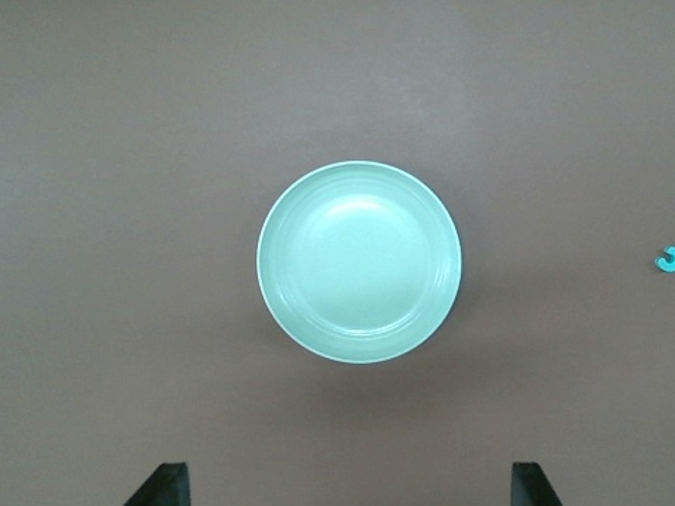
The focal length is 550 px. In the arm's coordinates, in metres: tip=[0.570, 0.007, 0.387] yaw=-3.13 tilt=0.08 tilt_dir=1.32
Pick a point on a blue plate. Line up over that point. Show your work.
Blue plate: pixel (358, 251)
Going straight down, the gripper lands at: (384, 264)
Offset right in the image ≈ -0.026 m
Offset up in the image ≈ 0.013 m
Image right, in the arm's axes = (cos(yaw), sin(yaw)) = (cos(-3.13), sin(-3.13)) = (-1.000, -0.012)
Image up, in the arm's axes = (-sin(yaw), cos(yaw)) = (0.012, -1.000)
Move = offset right · image right + offset up · image up = -0.026 · (-1.000, -0.012) + 0.013 · (0.012, -1.000) = (0.026, -0.013) m
New position = tip + move = (0.570, 0.007) + (0.026, -0.013) = (0.596, -0.006) m
Length of the move = √(0.026² + (-0.013)²) = 0.029 m
Already lined up (within 0.02 m)? 0.029 ≥ 0.02, so no
